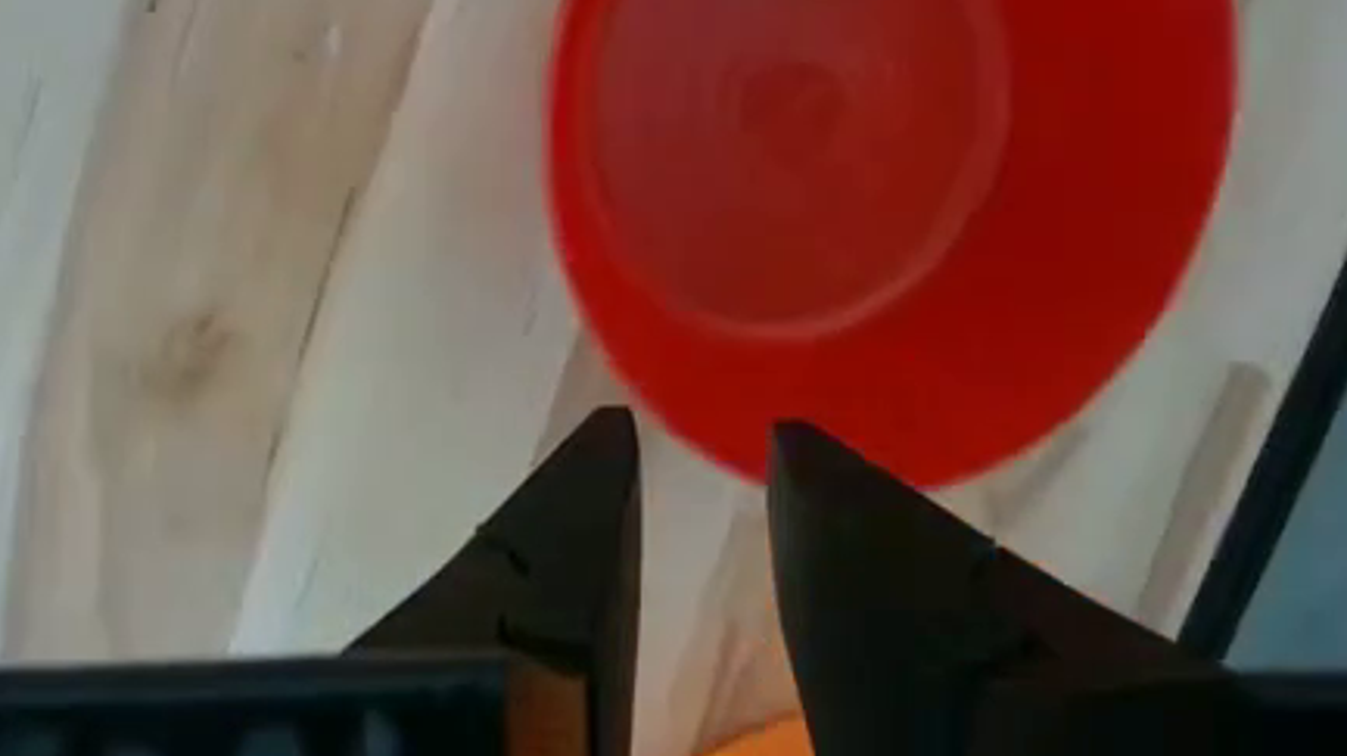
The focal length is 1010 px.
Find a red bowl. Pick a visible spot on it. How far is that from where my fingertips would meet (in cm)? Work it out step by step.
Where the fingertips would meet: pixel (718, 460), depth ≈ 11.0 cm
Red bowl: pixel (888, 91), depth ≈ 19.0 cm
Forward = object depth - fingertip depth = 19.0 - 11.0 = 8.0 cm
Right of the fingertips ≈ 4.0 cm
Down from the fingertips ≈ -5.5 cm
Distance = √(forward² + right² + down²) = √(8.0² + 4.0² + (-5.5)²) = 10.5 cm
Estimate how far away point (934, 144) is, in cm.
19.5
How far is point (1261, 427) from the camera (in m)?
0.26
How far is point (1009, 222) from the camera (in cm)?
19.0
